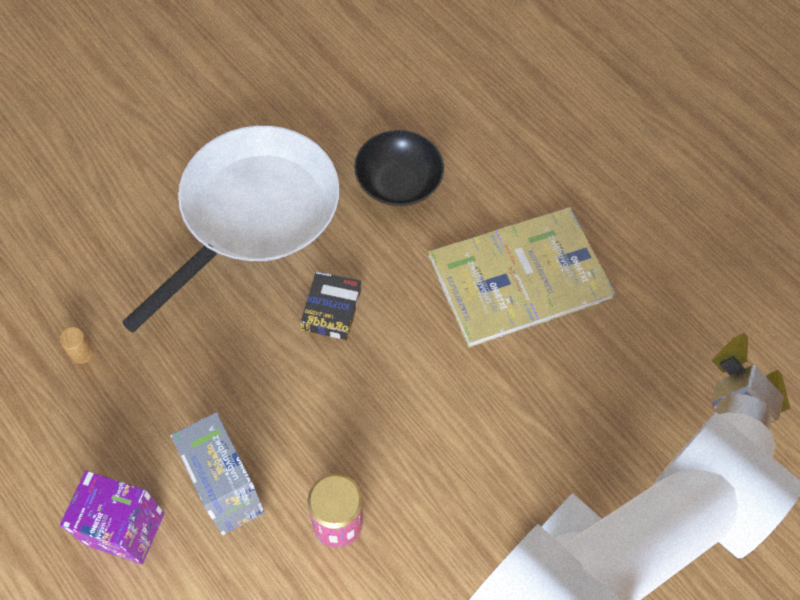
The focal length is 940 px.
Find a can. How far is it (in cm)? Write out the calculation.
Location: (336, 510)
Opposite edges: (310, 514), (362, 507)
Size in the image = √((362 - 310)² + (514 - 507)²) = 52 px
Physical size ≈ 6.3 cm
Distance from the camera = focal length × physical size / size in the image = 940 × 6.3 / 52 = 113.9 cm
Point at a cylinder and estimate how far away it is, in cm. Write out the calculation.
Location: (76, 345)
Opposite edges: (65, 329), (87, 360)
Size in the image = √((87 - 65)² + (360 - 329)²) = 38 px
Physical size ≈ 5.5 cm
Distance from the camera = focal length × physical size / size in the image = 940 × 5.5 / 38 = 136.1 cm
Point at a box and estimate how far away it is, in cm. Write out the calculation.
Location: (217, 473)
Opposite edges: (195, 485), (241, 462)
Size in the image = √((241 - 195)² + (485 - 462)²) = 51 px
Physical size ≈ 5.9 cm
Distance from the camera = focal length × physical size / size in the image = 940 × 5.9 / 51 = 108.7 cm
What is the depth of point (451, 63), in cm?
158.2
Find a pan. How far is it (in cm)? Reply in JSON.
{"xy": [250, 202], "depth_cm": 144.4}
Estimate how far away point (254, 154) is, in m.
1.481
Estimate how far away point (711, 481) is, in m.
0.934
